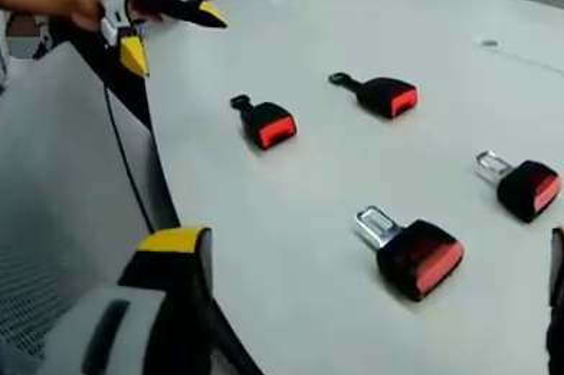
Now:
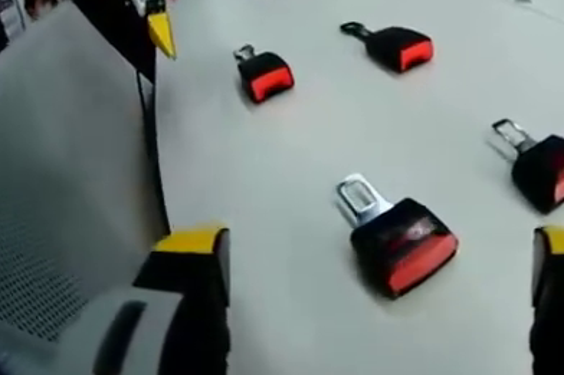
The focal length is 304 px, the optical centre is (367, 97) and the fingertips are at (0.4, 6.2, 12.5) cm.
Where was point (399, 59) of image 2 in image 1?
[389, 107]
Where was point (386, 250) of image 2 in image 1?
[408, 262]
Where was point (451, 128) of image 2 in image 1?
[440, 162]
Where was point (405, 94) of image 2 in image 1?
[396, 136]
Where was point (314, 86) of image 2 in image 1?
[315, 133]
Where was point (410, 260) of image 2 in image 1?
[429, 268]
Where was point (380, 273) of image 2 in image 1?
[405, 281]
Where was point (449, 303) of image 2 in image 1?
[463, 304]
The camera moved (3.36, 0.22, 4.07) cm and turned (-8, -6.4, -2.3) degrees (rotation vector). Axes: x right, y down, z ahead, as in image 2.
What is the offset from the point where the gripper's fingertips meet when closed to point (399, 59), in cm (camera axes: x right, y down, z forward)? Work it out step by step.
Same point in image 1: (389, 107)
Lens distortion: small
Without the rotation = (389, 107) rotated by (8, 6.4, 2.3) degrees = (424, 66)
Shift in x = 424 - 399 = 25 px
Pixels from centre = 424 - 367 = 57 px
Depth = (focal length * move right - pixels from centre * move ahead) / shift = (304 * 3.36 - 57 * 4.07) / 25 = (1021.44 - 231.99) / 25 = 789.45 / 25 = 31.6 cm
Right of the camera = (x - centre x) * depth / focal length = (399 - 367) * 31.6 / 304 = 3.3 cm
Down from the camera = (y - centre y) * depth / focal length = (59 - 97) * 31.6 / 304 = -3.9 cm
From the fingertips = (right, down, depth) - fingertips = (3.3, -3.9, 31.6) - (0.4, 6.2, 12.5) = (2.9, -10.1, 19.1) cm
Between the fingers? no
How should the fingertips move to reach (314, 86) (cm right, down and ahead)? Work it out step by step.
Same point in image 1: (315, 133)
Lens distortion: small
Without the rotation = (315, 133) rotated by (8, 6.4, 2.3) degrees = (349, 89)
Shift in x = 349 - 314 = 35 px
Pixels from centre = 349 - 367 = -18 px
Depth = (focal length * move right - pixels from centre * move ahead) / shift = (304 * 3.36 - (-18) * 4.07) / 35 = (1021.44 - (-73.26)) / 35 = 1094.7 / 35 = 31.3 cm
Right of the camera = (x - centre x) * depth / focal length = (314 - 367) * 31.3 / 304 = -5.5 cm
Down from the camera = (y - centre y) * depth / focal length = (86 - 97) * 31.3 / 304 = -1.1 cm
From the fingertips = (right, down, depth) - fingertips = (-5.5, -1.1, 31.3) - (0.4, 6.2, 12.5) = (-5.9, -7.3, 18.8) cm
Between the fingers? no
